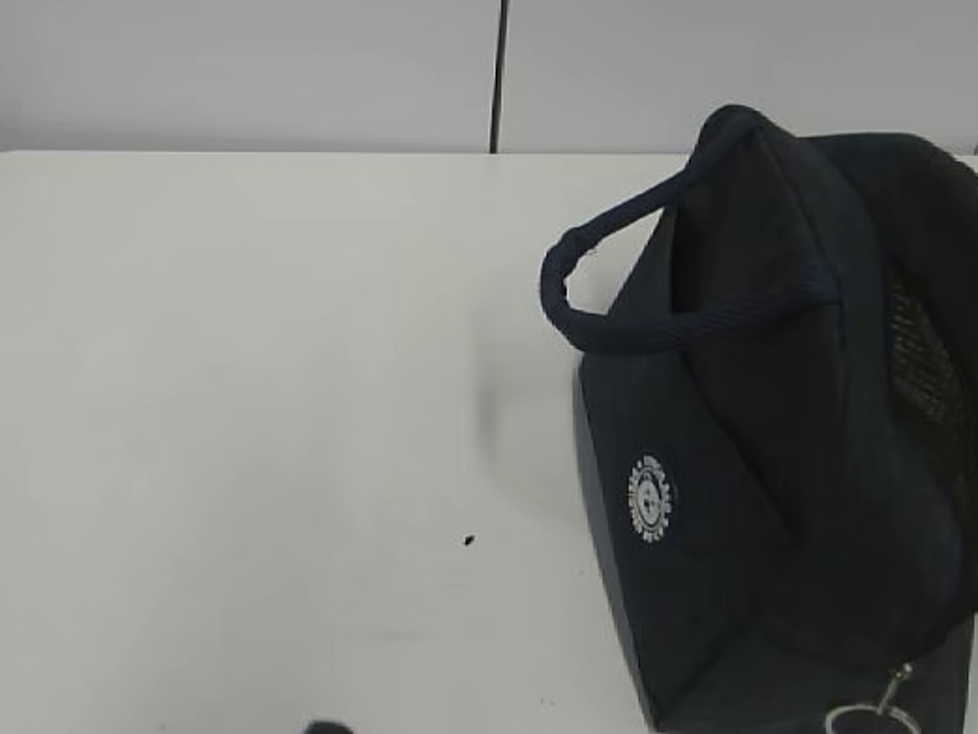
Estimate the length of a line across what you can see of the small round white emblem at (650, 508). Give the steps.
Real span ≈ 3.5 cm
Edge pixels: (650, 457), (650, 543)
Span in pixels = 543 − 457 = 86 px
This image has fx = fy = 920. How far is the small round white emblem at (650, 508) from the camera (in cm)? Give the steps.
Distance from the camera = focal length × real span ÷ span in pixels = 920 × 3.5 ÷ 86 = 37.4 cm
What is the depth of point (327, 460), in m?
0.448
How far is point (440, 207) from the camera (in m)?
0.583
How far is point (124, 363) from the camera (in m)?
0.490
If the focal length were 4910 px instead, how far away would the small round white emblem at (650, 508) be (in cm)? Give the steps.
Distance from the camera = focal length × real span ÷ span in pixels = 4910 × 3.5 ÷ 86 = 199.8 cm
